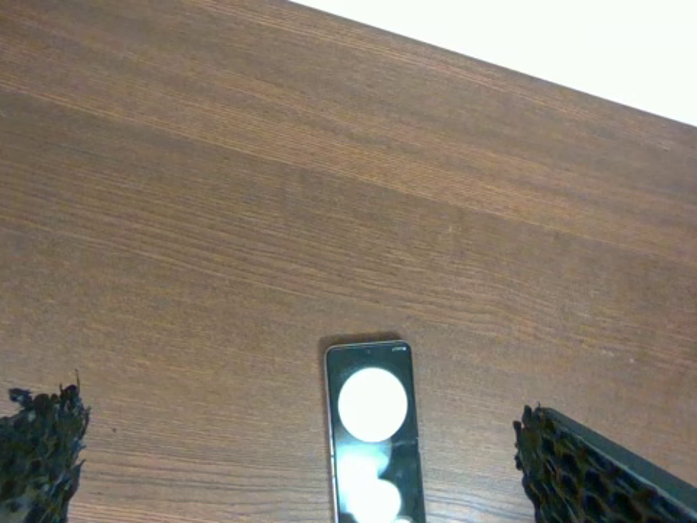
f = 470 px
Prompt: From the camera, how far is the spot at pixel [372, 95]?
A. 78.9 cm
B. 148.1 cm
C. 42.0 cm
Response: C. 42.0 cm

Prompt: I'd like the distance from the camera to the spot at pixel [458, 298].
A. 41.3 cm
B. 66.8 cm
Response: A. 41.3 cm

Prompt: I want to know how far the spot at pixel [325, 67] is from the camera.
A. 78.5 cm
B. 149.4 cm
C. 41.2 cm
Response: C. 41.2 cm

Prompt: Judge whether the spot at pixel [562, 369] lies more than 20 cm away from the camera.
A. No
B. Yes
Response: B. Yes

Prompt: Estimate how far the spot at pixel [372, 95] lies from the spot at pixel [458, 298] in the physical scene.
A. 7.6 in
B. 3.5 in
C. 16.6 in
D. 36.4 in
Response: A. 7.6 in

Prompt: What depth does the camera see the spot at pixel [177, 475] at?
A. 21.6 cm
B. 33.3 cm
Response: B. 33.3 cm

